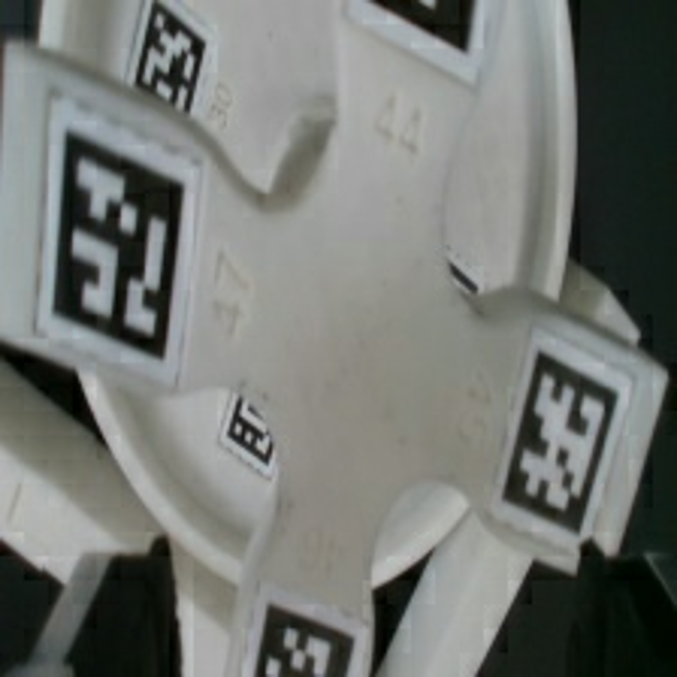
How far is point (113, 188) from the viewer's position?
0.273 ft

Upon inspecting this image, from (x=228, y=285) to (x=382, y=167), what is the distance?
31 mm

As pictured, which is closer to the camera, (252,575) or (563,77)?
(252,575)

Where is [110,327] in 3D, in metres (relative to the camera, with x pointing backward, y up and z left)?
(-0.087, 0.001, 0.042)

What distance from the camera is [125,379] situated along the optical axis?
0.09 metres

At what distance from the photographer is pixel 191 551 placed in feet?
0.68

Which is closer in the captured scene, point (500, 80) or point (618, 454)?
point (618, 454)

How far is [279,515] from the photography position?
98 mm

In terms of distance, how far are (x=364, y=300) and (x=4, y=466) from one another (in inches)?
6.23

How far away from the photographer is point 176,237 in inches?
3.40

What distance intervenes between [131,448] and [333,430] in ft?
0.44

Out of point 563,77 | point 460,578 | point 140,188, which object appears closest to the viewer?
point 140,188

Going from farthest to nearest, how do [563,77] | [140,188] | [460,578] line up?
[460,578], [563,77], [140,188]

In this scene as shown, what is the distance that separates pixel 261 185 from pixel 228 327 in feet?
0.35

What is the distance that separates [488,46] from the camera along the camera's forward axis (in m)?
0.09

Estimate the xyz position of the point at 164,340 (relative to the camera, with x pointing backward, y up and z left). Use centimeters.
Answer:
(-8.9, -0.1, 3.3)

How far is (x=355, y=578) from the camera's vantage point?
10.3 centimetres

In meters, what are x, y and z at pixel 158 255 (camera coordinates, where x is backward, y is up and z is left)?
(-0.087, 0.008, 0.033)

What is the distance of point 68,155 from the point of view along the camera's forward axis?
8.1 centimetres

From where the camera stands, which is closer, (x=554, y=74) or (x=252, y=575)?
(x=252, y=575)

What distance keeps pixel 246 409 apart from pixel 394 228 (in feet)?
0.46

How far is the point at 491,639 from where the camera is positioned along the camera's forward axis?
8.53 inches

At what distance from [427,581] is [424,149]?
175 mm
